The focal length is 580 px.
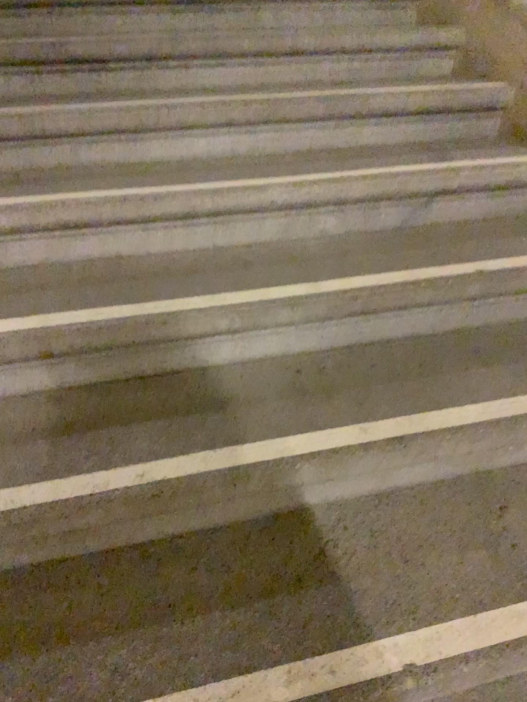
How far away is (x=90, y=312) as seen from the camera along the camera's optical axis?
1133mm

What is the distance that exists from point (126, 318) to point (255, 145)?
0.72 metres

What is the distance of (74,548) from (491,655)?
71cm

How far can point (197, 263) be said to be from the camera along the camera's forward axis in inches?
53.1

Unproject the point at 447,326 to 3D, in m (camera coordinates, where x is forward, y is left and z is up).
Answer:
(1.35, -0.43, 0.04)

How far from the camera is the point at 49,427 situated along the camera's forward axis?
3.56 feet

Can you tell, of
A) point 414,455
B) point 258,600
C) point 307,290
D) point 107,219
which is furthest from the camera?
point 107,219

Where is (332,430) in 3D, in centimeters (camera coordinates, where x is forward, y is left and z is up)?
(104, -12, -16)

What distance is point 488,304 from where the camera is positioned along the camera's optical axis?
1.37m

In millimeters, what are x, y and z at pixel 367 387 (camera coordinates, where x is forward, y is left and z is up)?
(1176, -213, -87)

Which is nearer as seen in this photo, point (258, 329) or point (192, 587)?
point (192, 587)

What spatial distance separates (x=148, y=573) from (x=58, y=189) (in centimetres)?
92

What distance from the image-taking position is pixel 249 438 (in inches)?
41.1

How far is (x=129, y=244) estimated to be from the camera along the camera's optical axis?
4.55 ft

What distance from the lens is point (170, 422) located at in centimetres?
109

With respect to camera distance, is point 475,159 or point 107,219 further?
point 475,159

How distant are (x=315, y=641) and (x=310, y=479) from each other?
0.86 ft

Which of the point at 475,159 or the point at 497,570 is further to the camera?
the point at 475,159

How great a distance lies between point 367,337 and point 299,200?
1.30 feet

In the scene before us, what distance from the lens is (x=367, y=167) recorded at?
1.57 meters

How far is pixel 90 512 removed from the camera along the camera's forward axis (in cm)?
95

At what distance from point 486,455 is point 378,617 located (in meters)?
0.40

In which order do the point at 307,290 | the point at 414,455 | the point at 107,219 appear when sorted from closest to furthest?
the point at 414,455 < the point at 307,290 < the point at 107,219
